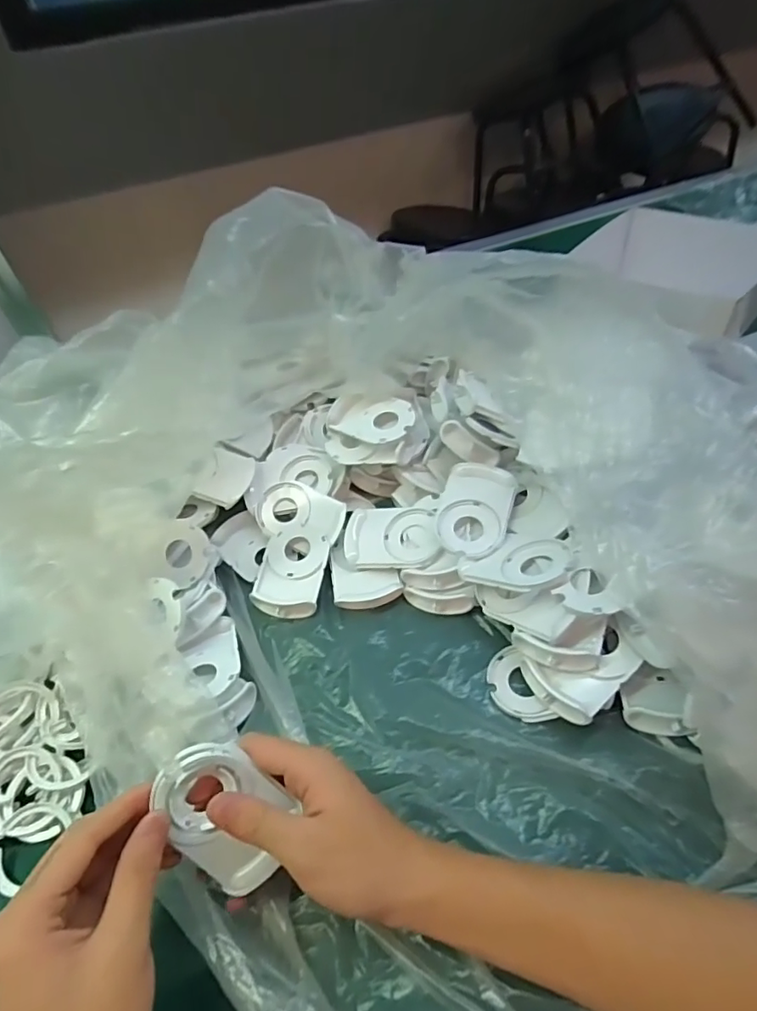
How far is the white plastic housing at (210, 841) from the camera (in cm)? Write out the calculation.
Edge pixels: (164, 768), (276, 871)
Physical size: about 8.5 cm
Size in the image = sqrt((276 - 164)^2 + (871 - 768)^2) = 152 px
Focal length: about 530 px
Distance from the camera = focal length * physical size / size in the image = 530 * 8.5 / 152 = 29.6 cm
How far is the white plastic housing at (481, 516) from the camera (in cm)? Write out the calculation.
Edge pixels: (484, 465), (461, 555)
Physical size: about 7.6 cm
Size in the image = sqrt((484 - 461)^2 + (555 - 465)^2) = 93 px
Distance from the camera = focal length * physical size / size in the image = 530 * 7.6 / 93 = 43.3 cm
